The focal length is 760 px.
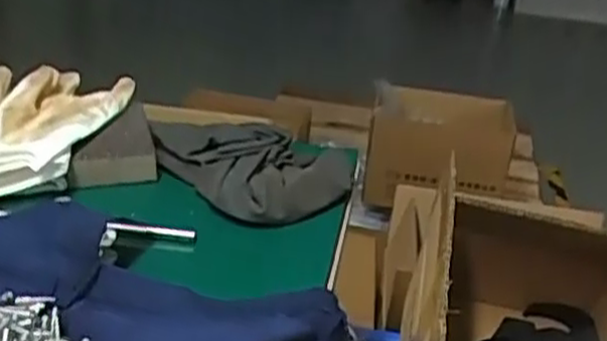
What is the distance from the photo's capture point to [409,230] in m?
1.026

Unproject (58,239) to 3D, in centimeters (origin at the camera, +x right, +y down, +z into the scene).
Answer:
(-15.5, 4.4, 47.8)

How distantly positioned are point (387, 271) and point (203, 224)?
0.539 meters

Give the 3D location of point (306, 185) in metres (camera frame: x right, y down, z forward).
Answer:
(0.002, 0.011, 0.566)

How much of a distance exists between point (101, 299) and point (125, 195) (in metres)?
0.155

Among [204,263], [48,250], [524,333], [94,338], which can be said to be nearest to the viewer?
[94,338]

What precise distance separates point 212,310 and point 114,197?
0.177 metres

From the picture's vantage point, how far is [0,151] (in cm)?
56.5

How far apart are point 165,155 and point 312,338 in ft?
0.810

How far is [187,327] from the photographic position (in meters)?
0.428

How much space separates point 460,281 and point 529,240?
0.083m

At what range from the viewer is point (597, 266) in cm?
77.2

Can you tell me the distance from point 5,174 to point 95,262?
0.450ft

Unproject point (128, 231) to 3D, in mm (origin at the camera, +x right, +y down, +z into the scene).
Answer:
(-124, 44, 538)

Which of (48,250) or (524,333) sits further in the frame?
(524,333)

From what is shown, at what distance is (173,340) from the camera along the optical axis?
0.417 m

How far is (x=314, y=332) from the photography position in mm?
436

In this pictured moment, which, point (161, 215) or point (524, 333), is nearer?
point (161, 215)

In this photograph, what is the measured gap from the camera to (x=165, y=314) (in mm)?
444

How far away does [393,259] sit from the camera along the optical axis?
3.453 feet

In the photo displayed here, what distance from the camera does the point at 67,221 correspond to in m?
0.493

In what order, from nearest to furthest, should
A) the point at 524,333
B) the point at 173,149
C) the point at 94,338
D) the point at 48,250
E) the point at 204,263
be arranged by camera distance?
the point at 94,338 < the point at 48,250 < the point at 204,263 < the point at 173,149 < the point at 524,333
